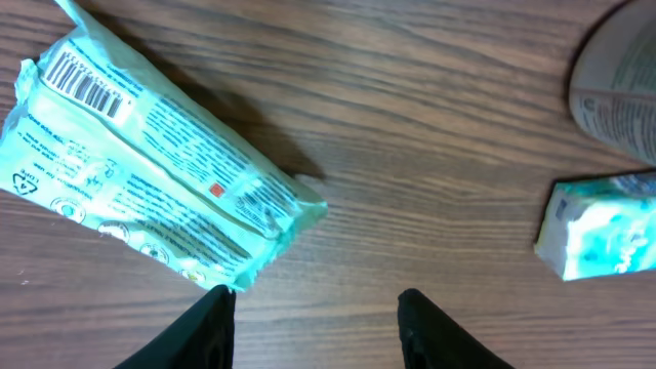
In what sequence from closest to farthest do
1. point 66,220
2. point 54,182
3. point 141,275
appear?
point 54,182 < point 66,220 < point 141,275

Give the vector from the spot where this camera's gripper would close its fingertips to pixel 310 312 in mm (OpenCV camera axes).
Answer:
(-9, 48, 117)

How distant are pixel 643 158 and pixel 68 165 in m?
0.224

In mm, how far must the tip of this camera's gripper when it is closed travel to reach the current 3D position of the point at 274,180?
60

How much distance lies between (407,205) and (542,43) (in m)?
0.096

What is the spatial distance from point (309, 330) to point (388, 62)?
17.3 centimetres

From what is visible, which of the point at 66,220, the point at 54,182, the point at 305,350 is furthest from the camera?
the point at 305,350

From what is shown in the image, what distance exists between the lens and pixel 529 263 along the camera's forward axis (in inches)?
8.31

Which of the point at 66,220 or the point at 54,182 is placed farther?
the point at 66,220

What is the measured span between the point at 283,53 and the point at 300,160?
49 millimetres

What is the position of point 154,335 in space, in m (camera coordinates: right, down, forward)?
(-0.108, 0.097, 0.208)

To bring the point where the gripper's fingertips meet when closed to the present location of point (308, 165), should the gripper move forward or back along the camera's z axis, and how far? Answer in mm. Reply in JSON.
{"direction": "forward", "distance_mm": 67}

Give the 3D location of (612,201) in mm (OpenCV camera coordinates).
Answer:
(145, 9, 166)

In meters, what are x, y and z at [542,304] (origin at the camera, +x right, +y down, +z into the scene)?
(0.154, 0.086, 0.233)

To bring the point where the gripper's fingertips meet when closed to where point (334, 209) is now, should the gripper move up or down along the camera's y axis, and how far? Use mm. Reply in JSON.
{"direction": "up", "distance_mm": 21}

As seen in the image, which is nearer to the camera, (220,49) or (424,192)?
(220,49)

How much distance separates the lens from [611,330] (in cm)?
25.7

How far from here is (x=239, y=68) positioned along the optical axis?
13.7 cm

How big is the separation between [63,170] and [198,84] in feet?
0.199

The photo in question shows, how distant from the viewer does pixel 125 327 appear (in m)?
0.203

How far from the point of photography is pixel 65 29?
0.408 ft

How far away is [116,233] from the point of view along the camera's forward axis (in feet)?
0.446

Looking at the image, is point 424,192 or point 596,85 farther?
point 424,192

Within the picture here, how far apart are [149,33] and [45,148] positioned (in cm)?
5.7

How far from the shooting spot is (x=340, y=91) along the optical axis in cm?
14.6

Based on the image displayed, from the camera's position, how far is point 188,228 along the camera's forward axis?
14.1 centimetres

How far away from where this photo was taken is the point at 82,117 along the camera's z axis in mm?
116
